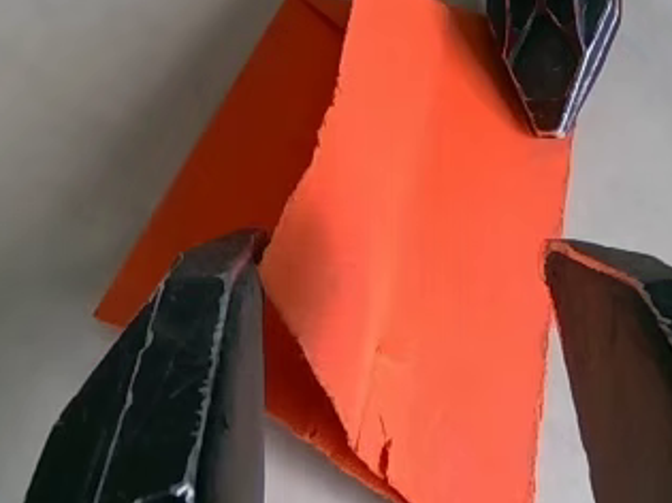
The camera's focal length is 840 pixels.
Need depth of the paper at column 421, row 273 from the camera.
Around 13.9 cm.

Is pixel column 457, row 284 out past 8 cm from the camera? Answer yes or no.
Yes.

closer one? pixel column 466, row 455 / pixel column 468, row 1
Pixel column 466, row 455.

Measure how far the paper at column 421, row 273 and pixel column 466, row 455 are from each other.
Around 2.9 cm.

distance camera pixel column 638, row 126
Around 21.1 cm.

Pixel column 203, row 52: less than 6 cm from camera? Answer yes or no.
No.

How much distance separates the camera from pixel column 333, row 365?
Around 11.7 cm.

